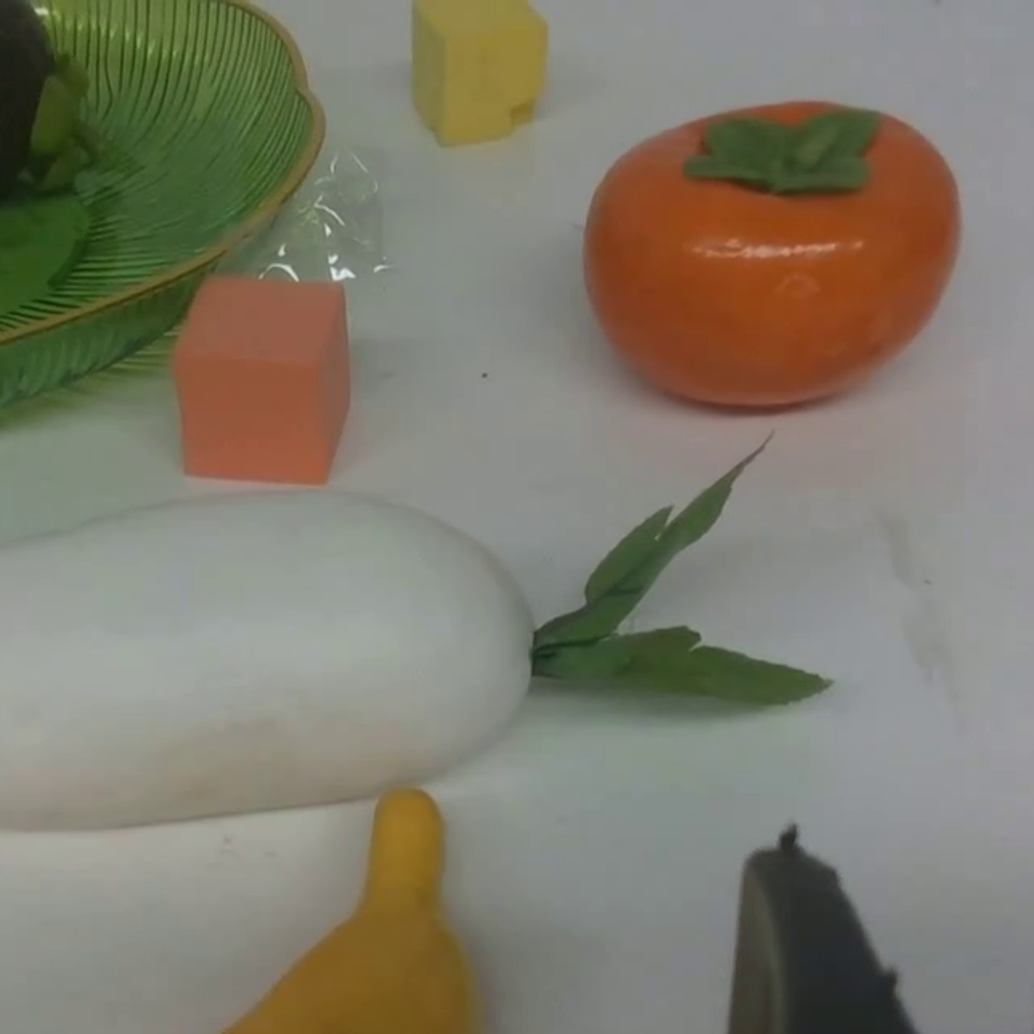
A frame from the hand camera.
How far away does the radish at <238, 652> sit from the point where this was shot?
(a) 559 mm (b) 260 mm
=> b
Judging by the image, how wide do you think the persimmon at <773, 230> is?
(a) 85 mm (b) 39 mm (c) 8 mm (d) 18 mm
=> a
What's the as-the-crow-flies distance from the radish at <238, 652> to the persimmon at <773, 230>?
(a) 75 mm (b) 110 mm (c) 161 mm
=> c
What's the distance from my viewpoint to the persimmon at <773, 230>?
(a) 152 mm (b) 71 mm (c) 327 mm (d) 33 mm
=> c
